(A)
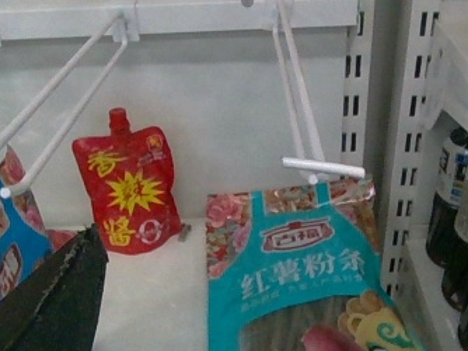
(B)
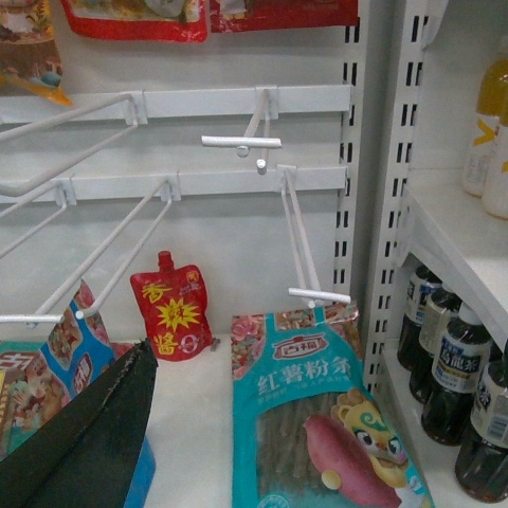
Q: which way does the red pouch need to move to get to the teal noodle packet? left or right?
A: right
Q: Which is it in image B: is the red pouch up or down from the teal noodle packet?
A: up
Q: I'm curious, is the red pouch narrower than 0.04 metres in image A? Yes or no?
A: no
